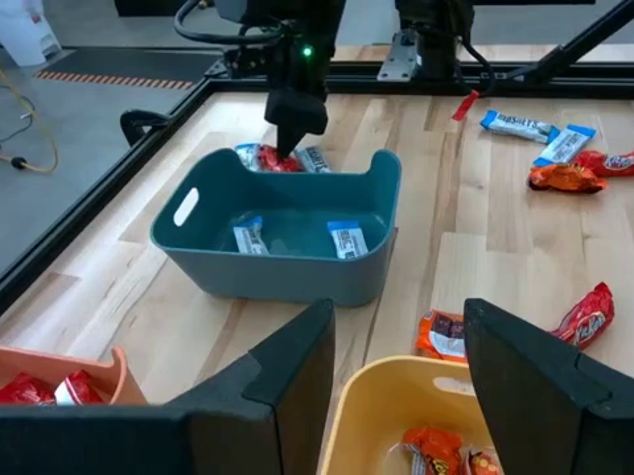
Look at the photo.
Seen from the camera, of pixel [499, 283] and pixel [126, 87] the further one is pixel [126, 87].
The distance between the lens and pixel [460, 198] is 44.8 centimeters.
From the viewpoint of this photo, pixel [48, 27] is 358.7 centimeters away.
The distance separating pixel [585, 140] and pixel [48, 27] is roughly 423.4 centimeters.
